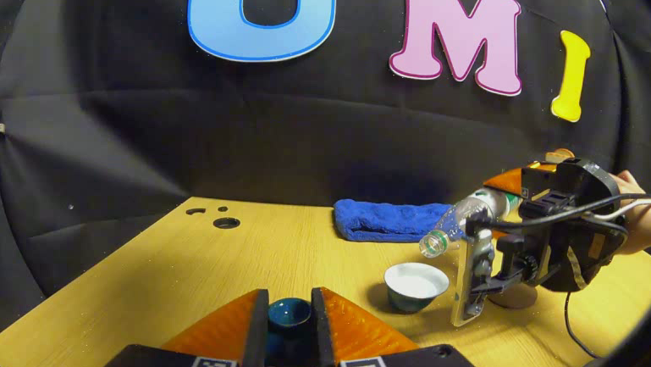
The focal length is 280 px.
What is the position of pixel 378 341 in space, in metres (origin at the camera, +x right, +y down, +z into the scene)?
(0.023, 0.070, 0.089)

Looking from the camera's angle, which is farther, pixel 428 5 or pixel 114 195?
pixel 114 195

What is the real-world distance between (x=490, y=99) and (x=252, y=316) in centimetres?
65.6

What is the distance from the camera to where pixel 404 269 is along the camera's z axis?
325 mm

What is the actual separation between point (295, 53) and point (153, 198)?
1.710 ft

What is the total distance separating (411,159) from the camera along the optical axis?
597 millimetres

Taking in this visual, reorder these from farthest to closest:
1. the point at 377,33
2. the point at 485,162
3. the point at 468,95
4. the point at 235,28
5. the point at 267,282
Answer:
the point at 485,162 > the point at 468,95 > the point at 377,33 > the point at 235,28 > the point at 267,282

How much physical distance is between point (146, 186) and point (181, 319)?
18.79 inches

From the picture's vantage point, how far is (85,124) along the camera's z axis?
1.438ft

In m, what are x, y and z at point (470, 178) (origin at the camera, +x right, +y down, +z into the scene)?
(0.369, -0.009, 0.627)

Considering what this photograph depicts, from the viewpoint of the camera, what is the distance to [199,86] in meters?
0.474

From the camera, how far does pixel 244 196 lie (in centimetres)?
64.6

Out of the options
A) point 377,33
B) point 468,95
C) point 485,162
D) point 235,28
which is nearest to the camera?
point 235,28

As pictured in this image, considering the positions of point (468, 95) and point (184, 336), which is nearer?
point (184, 336)

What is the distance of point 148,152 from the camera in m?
0.539

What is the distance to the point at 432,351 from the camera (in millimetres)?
72

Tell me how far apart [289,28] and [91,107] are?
1.617ft

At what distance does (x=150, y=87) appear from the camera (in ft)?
1.492

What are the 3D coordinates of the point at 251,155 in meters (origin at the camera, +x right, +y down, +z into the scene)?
(-0.161, -0.068, 0.577)

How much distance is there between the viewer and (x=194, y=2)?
1.196 feet

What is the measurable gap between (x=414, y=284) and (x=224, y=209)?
0.457m

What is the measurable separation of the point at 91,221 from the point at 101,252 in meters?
0.115

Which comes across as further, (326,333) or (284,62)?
(284,62)
